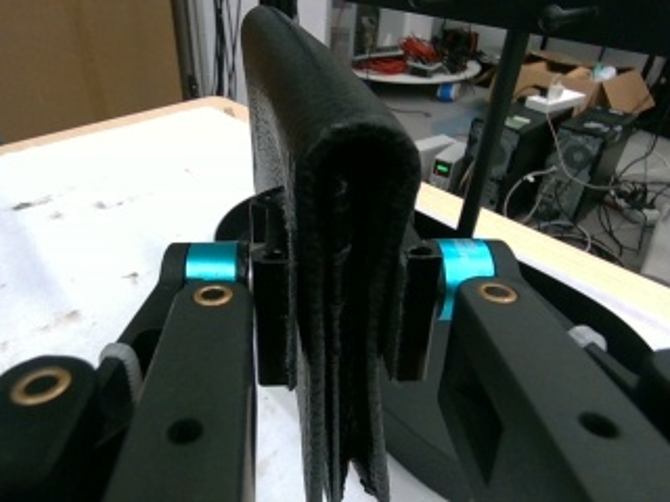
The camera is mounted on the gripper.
The estimated depth of the wallet at (336, 210) from the camera is 0.077m.
The distance between the lens and point (348, 116) is 0.073m.
The z-distance from the camera to point (112, 126) is 0.587m.
Point (130, 76) is at a depth of 1.718m.
